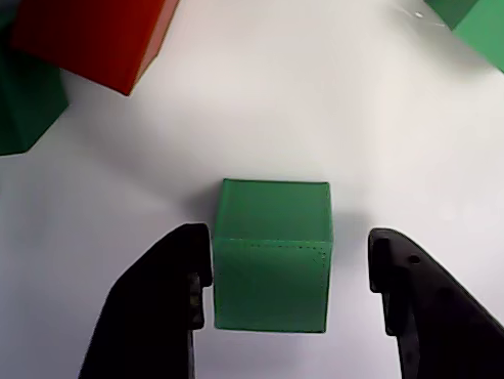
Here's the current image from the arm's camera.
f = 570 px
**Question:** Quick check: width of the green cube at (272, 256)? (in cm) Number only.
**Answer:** 2.1

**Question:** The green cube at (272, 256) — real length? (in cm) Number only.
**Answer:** 2.9

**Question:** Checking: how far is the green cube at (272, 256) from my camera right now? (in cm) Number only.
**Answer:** 9.6

